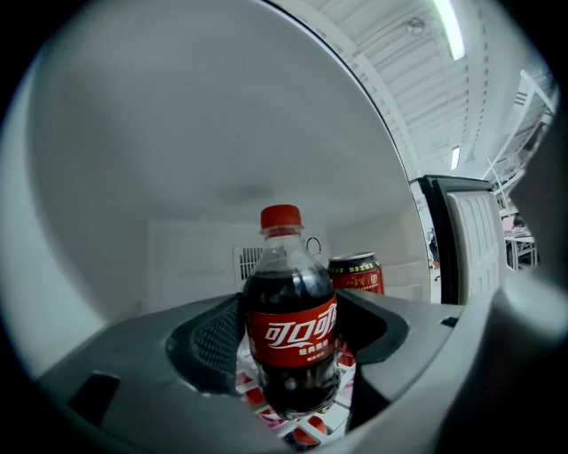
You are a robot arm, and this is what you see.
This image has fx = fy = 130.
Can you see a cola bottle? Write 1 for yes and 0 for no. 1
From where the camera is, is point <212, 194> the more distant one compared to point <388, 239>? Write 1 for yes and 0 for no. 0
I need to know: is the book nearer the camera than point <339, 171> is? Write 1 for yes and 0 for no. Not in frame.
